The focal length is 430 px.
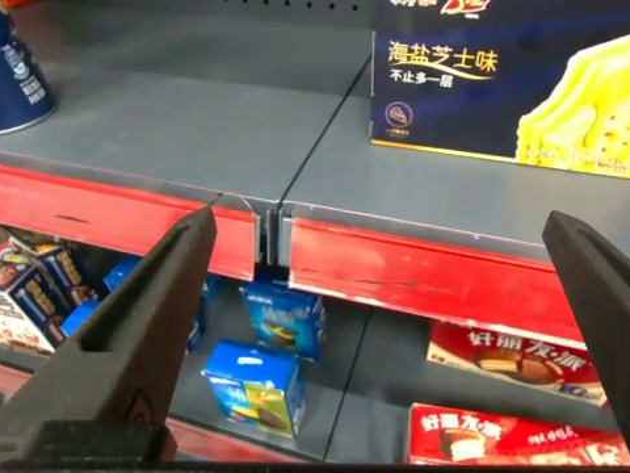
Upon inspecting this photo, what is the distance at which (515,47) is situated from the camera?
23.5 cm

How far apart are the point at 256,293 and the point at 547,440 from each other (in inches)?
14.97

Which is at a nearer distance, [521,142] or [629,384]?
[629,384]

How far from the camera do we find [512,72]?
24.4 centimetres

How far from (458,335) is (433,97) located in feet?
1.314

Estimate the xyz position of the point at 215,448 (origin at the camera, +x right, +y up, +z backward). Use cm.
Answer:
(-12.4, -26.9, -55.6)

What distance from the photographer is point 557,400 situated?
1.864ft

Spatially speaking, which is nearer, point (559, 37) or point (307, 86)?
point (559, 37)

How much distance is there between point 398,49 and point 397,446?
487 millimetres

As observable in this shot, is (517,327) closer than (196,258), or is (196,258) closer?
(196,258)

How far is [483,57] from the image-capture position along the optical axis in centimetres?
24.3

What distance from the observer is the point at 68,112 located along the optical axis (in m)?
0.347

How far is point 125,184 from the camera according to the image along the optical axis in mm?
286

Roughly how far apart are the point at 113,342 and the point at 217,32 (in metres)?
0.453

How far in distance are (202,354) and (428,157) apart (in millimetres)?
481

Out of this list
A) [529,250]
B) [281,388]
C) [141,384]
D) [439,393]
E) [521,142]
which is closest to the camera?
[141,384]

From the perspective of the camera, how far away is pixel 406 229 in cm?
23.7

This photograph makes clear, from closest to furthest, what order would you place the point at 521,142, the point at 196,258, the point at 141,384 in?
1. the point at 141,384
2. the point at 196,258
3. the point at 521,142

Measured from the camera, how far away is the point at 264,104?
34.4 cm

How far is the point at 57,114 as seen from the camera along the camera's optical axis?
34.5 centimetres

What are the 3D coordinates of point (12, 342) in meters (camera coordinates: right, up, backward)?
(-0.437, -0.154, -0.661)

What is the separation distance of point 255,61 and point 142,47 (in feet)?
0.399

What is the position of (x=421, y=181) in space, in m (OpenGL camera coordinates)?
(0.067, 0.034, -0.265)
